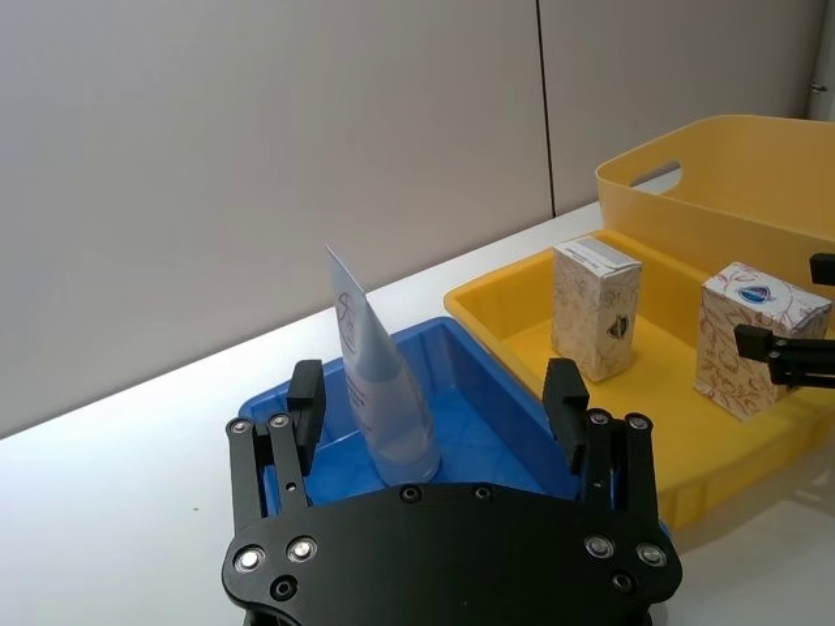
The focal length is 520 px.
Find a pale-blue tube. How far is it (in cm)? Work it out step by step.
Location: (380, 391)
Edge pixels: (345, 378), (400, 354)
Span in the image = √((400 − 345)² + (378 − 354)²) = 60 px
Actual span ≈ 3.3 cm
Depth = focal length × actual span / span in the image = 520 × 3.3 / 60 = 28.6 cm
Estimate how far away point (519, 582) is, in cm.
10.2
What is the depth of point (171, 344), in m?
0.503
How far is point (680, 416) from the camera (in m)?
0.347
